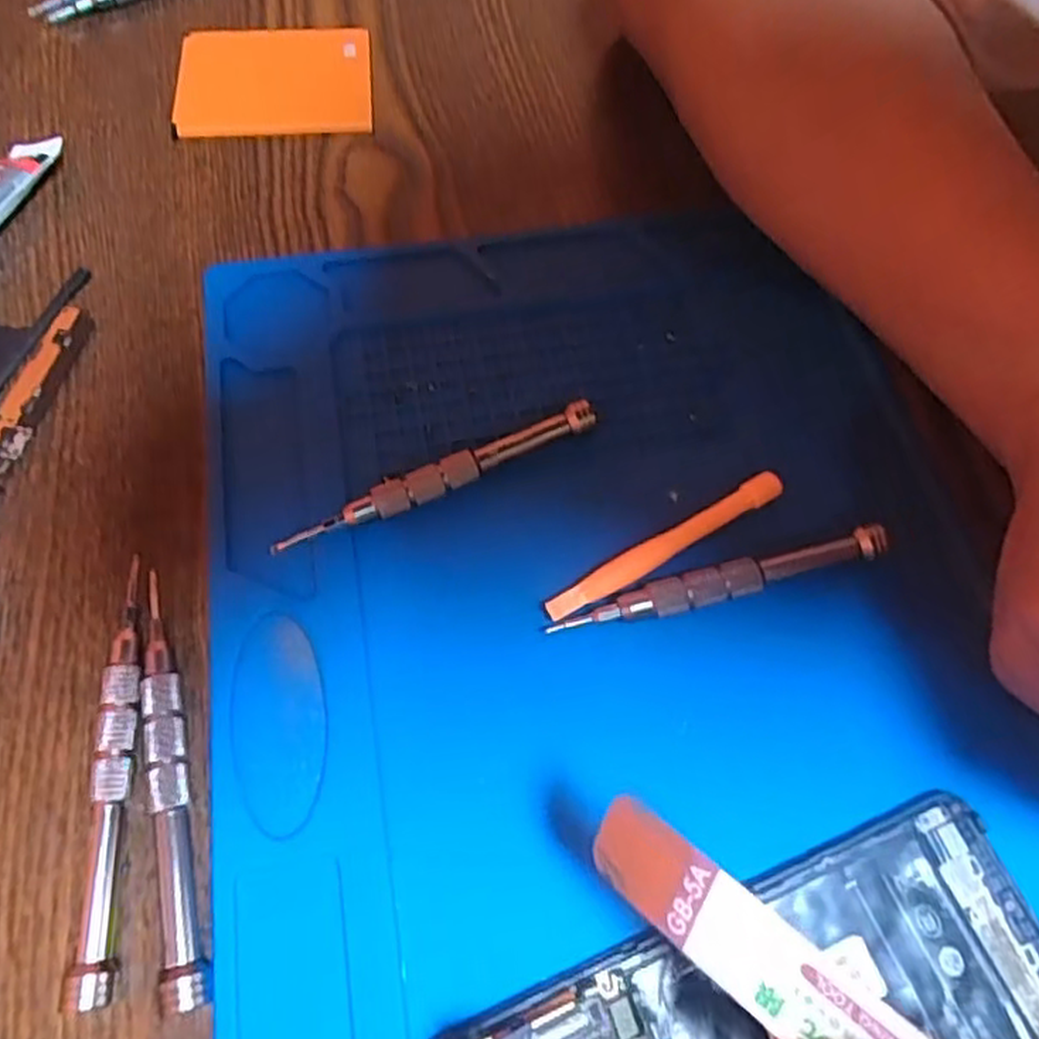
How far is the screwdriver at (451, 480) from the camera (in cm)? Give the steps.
Opposite edges: (272, 545), (595, 414)
True span parallel to the image plane ≈ 10.7 cm
Span in the image = sqrt((595 - 272)^2 + (545 - 414)^2) = 349 px
Focal length ≈ 790 px
Depth = focal length * true span / span in the image = 790 * 10.7 / 349 = 24.2 cm
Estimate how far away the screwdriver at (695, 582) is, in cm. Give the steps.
Opposite edges: (546, 628), (888, 539)
True span parallel to the image plane ≈ 10.2 cm
Span in the image = sqrt((888 - 546)^2 + (628 - 539)^2) = 353 px
Depth = focal length * true span / span in the image = 790 * 10.2 / 353 = 22.8 cm
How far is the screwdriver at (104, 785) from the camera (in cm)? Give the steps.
Opposite edges: (139, 566), (87, 1013)
True span parallel to the image plane ≈ 11.4 cm
Span in the image = sqrt((139 - 87)^2 + (1013 - 566)^2) = 450 px
Depth = focal length * true span / span in the image = 790 * 11.4 / 450 = 20.0 cm
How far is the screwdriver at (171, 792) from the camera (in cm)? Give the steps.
Opposite edges: (153, 573), (187, 1014)
True span parallel to the image plane ≈ 11.2 cm
Span in the image = sqrt((187 - 153)^2 + (1014 - 573)^2) = 442 px
Depth = focal length * true span / span in the image = 790 * 11.2 / 442 = 20.0 cm
